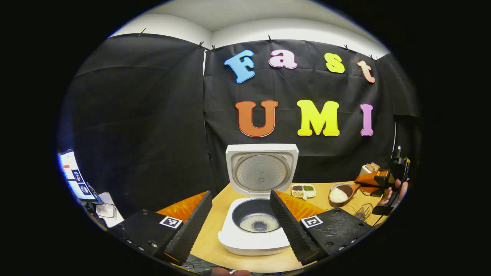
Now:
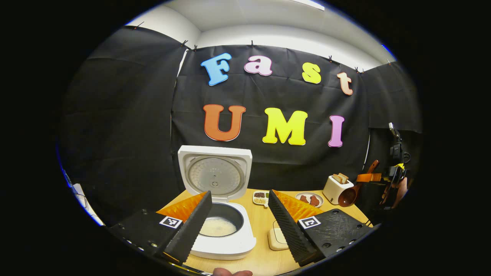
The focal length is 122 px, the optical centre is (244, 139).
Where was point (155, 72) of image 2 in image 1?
[179, 75]
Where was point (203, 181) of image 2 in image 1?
[249, 179]
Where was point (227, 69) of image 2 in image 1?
[252, 65]
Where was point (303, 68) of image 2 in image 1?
[326, 59]
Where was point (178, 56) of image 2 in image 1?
[199, 58]
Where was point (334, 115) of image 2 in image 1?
[363, 104]
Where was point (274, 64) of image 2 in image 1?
[297, 57]
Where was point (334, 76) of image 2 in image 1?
[355, 65]
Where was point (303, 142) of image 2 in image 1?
[337, 133]
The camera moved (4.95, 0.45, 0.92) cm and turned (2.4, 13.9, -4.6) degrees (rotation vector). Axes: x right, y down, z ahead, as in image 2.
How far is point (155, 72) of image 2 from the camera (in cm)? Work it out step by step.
In image 1: (179, 75)
Lens distortion: too large to triangulate
Depth by eye: about 56.9 cm
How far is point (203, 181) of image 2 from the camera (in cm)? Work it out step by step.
In image 1: (249, 179)
Lens distortion: too large to triangulate
Depth by eye: about 38.3 cm
